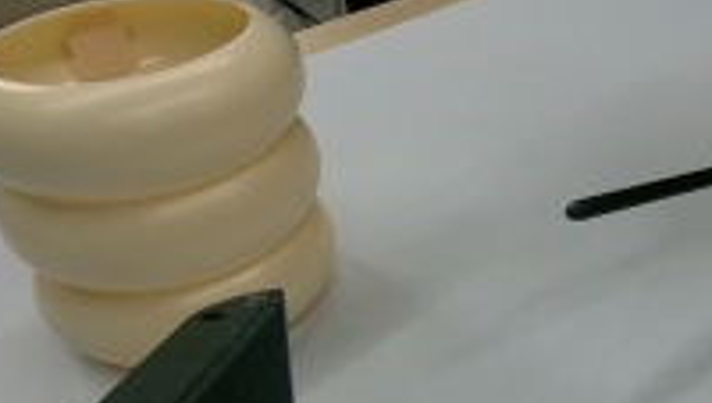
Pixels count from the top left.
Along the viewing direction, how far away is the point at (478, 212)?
Around 33.3 centimetres.
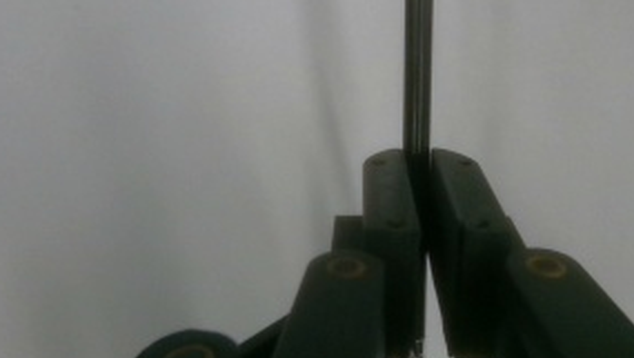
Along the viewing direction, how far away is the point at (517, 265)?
Around 6.7 centimetres.
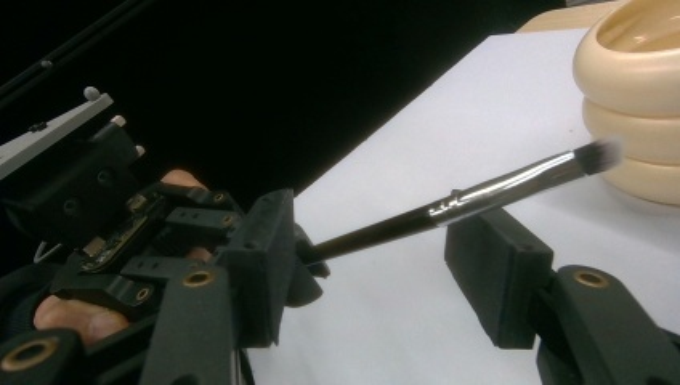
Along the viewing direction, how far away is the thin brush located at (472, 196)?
Around 7.3 centimetres.
